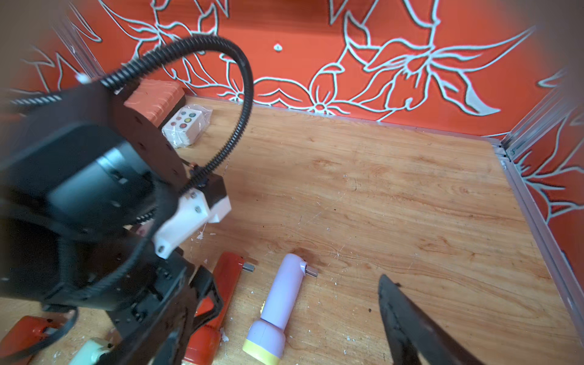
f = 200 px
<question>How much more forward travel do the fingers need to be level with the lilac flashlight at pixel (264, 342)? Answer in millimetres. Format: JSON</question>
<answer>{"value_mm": 69}</answer>
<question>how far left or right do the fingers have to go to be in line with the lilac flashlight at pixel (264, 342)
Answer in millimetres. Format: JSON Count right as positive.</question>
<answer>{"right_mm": -25}</answer>
